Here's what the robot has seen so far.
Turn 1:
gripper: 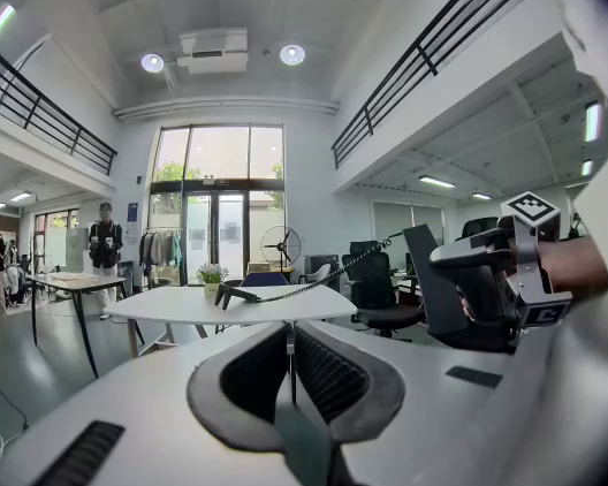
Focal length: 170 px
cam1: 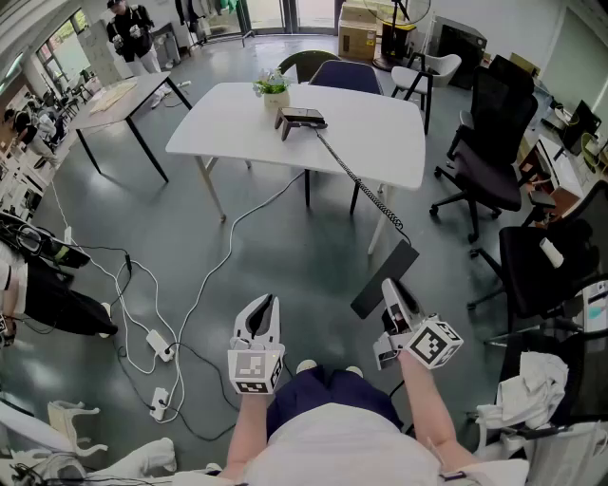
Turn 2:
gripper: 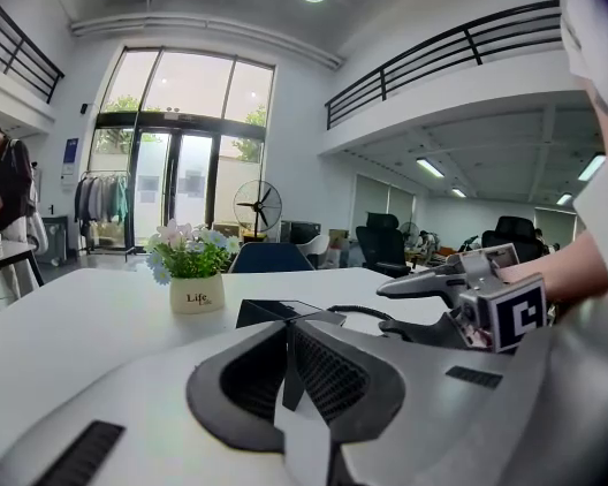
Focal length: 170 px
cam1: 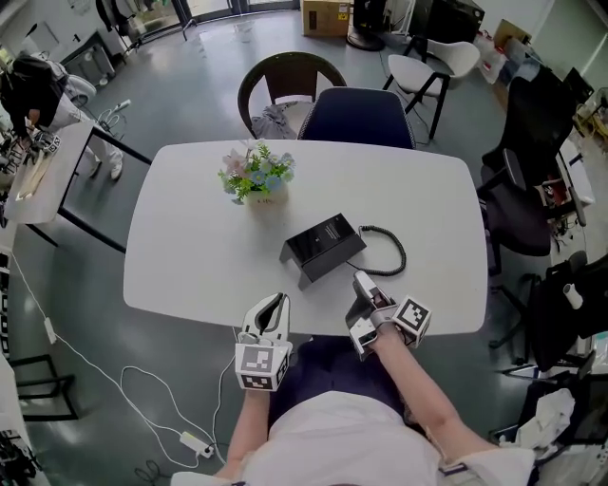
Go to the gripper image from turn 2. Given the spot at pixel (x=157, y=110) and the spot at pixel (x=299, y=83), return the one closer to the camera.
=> The spot at pixel (x=157, y=110)
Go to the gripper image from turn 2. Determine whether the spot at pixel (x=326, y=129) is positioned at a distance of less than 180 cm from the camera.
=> No
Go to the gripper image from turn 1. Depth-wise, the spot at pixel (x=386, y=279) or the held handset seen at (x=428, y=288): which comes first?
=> The held handset seen at (x=428, y=288)
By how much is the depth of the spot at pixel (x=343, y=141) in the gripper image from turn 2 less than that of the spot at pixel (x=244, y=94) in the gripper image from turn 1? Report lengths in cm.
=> 55 cm
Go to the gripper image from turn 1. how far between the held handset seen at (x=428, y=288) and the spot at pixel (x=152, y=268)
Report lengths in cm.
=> 496 cm
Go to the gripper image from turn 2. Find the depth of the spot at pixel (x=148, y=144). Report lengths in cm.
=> 214 cm
